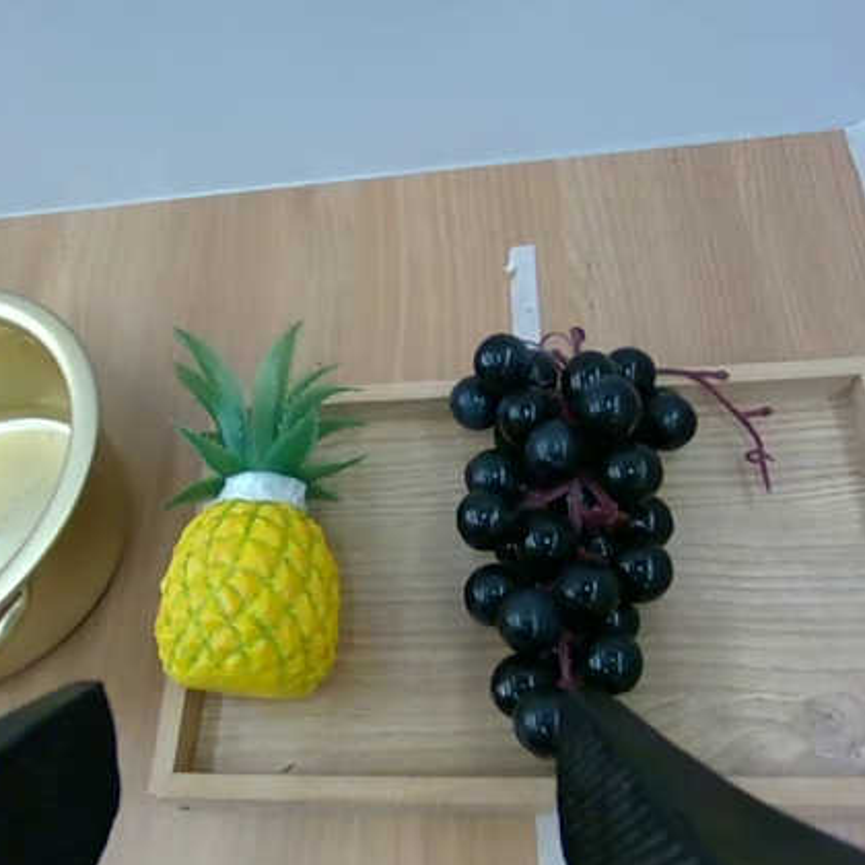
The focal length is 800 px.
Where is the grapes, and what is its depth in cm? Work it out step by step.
Location: (563, 517)
Edge pixels: (467, 547), (671, 536)
Size in the image = sqrt((671 - 467)^2 + (547 - 536)^2) = 204 px
Real size: about 7.2 cm
Distance = focal length * real size / size in the image = 800 * 7.2 / 204 = 28.2 cm
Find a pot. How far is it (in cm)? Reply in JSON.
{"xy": [87, 441], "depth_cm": 27.3}
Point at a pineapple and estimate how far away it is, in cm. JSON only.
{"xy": [250, 598], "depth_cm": 24.3}
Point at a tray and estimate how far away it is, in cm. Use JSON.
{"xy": [791, 598], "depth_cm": 27.7}
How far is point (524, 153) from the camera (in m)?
0.399
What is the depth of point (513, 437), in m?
0.279
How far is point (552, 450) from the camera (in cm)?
26.0
